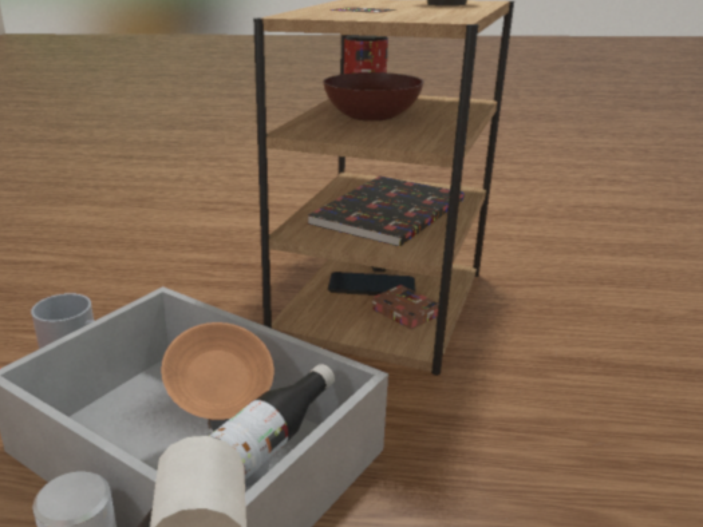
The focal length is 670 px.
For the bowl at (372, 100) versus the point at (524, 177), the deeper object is the point at (524, 177).
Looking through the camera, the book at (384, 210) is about 113.2 cm away.
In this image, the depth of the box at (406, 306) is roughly 114.9 cm.
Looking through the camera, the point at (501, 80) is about 119.9 cm away.
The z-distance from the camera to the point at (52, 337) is 95.4 cm.
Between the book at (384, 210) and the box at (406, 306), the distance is 16.7 cm.
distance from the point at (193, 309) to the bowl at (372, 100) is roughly 41.3 cm
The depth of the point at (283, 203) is 171.1 cm.
